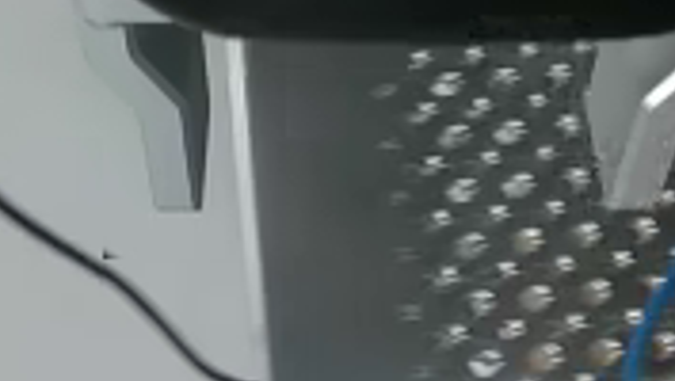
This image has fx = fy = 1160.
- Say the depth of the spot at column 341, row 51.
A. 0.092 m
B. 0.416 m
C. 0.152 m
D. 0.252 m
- B.
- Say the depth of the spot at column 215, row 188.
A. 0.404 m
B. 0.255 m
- A.
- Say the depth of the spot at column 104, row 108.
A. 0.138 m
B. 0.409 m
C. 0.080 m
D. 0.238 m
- B.
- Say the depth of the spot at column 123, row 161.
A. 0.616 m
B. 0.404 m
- B.
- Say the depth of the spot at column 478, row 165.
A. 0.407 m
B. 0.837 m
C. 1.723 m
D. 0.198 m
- A.
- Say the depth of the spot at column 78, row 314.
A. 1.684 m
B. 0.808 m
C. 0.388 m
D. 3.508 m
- C.
